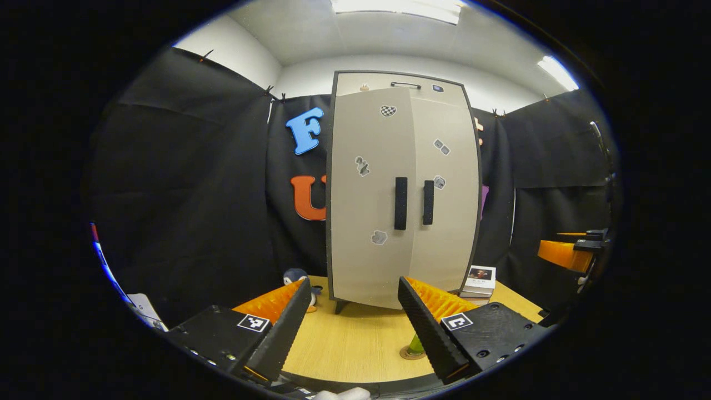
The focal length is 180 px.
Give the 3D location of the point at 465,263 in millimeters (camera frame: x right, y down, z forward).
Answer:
(376, 239, 482)

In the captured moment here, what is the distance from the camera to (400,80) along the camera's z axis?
1.601ft

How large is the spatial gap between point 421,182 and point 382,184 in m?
0.108

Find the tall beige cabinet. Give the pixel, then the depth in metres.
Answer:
[402,189], 0.417 metres

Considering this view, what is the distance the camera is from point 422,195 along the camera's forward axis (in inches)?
17.64

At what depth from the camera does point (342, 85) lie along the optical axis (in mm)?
500

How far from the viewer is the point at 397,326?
0.489 meters

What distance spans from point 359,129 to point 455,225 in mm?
419

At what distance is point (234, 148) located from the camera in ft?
2.449

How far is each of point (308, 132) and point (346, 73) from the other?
2.028 ft

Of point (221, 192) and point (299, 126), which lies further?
point (299, 126)

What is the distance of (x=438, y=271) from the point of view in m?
0.478

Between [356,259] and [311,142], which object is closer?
[356,259]

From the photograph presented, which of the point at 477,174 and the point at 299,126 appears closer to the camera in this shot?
the point at 477,174

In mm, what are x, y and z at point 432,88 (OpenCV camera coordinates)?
(288, -475, 485)

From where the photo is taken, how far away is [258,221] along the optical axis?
95.3cm

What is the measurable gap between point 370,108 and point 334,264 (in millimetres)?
518

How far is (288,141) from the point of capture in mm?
1048

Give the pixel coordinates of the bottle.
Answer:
[415,344]
